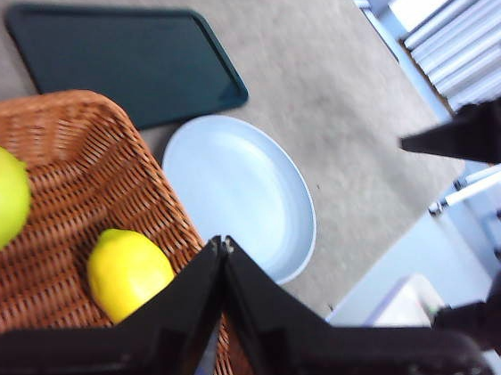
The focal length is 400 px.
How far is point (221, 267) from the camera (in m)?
0.111
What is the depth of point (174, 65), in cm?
51.0
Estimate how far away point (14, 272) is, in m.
0.291
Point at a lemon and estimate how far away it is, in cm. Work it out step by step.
Position in the image: (129, 272)
Edges: (91, 293), (154, 243)
Apparent span = sqrt((154 - 91)^2 + (293 - 243)^2) = 80 px
Physical span ≈ 5.6 cm
Depth = focal length * physical span / apparent span = 400 * 5.6 / 80 = 28.0 cm
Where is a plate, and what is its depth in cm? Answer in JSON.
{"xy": [239, 195], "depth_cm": 46.9}
